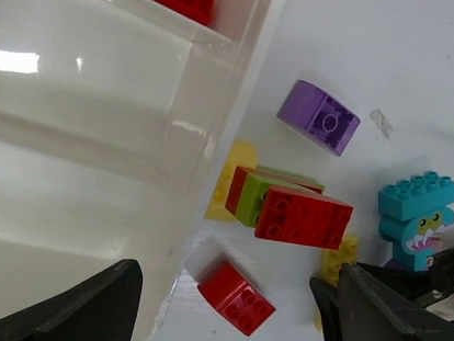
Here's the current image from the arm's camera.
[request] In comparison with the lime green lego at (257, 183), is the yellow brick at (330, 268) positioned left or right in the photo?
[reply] Right
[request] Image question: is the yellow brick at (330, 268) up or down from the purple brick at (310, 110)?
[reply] Down
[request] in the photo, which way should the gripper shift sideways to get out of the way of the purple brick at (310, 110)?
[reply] Left
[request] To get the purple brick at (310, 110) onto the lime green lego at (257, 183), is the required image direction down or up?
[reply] Down
